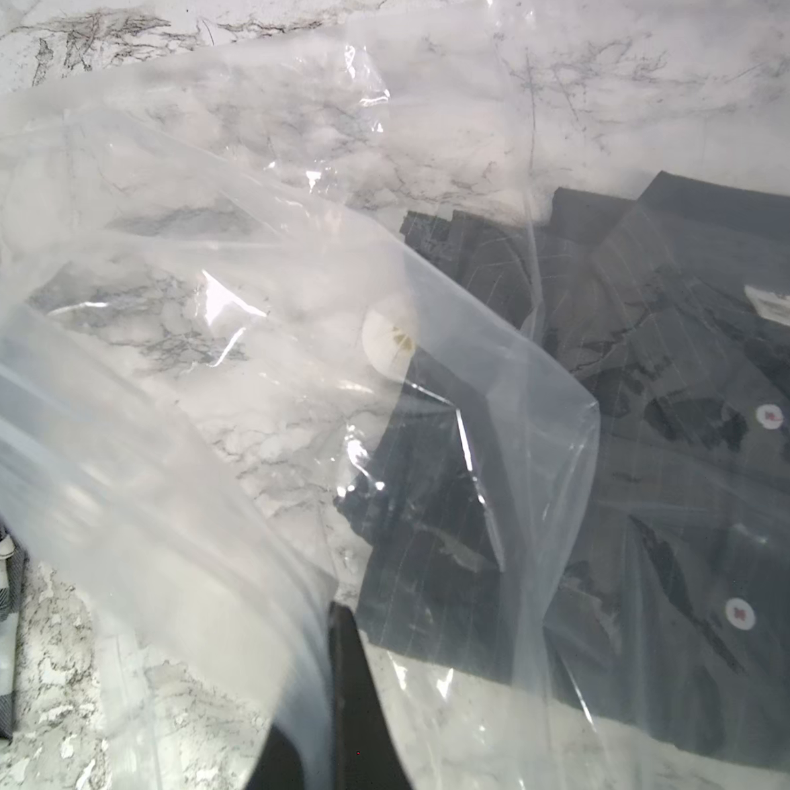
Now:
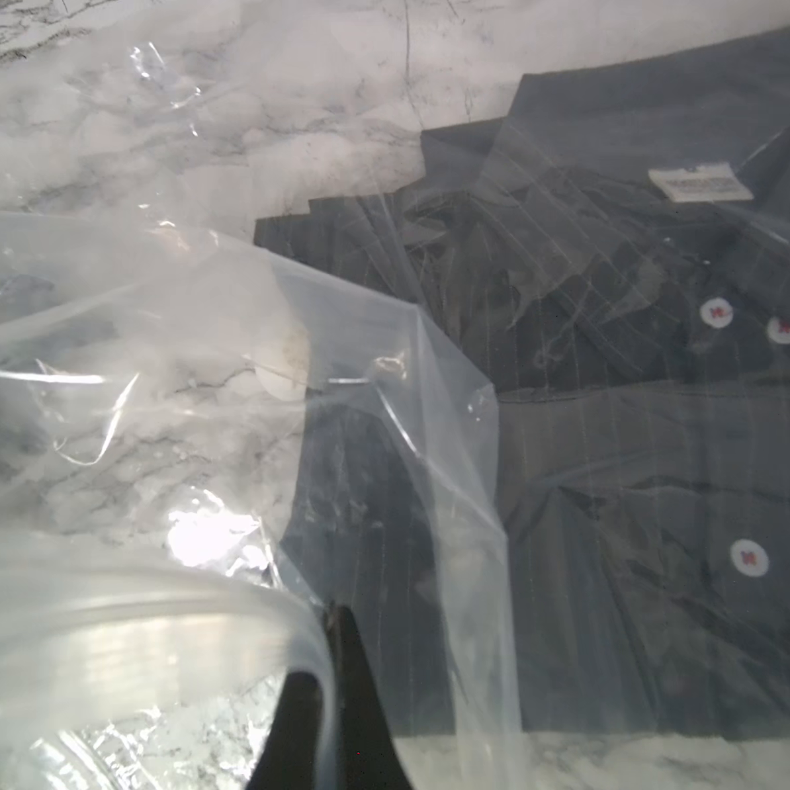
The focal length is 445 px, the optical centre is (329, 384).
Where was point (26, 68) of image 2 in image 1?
[171, 90]
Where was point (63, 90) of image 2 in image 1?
[206, 117]
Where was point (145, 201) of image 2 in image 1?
[280, 237]
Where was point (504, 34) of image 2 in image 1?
[620, 147]
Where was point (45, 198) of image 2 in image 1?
[183, 216]
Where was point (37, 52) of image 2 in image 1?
[182, 77]
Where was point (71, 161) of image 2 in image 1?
[210, 186]
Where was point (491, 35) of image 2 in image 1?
[608, 145]
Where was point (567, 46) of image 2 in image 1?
[675, 169]
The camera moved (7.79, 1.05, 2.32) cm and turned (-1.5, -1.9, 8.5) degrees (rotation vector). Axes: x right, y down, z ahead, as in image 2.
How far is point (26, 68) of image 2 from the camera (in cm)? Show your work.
Match in image 1: (171, 90)
Lens distortion: small, but non-square pixels can throw off triangulation
Depth ≈ 32.5 cm
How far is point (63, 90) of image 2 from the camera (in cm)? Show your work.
Match in image 1: (206, 117)
Lens distortion: small, but non-square pixels can throw off triangulation
Depth ≈ 31.4 cm
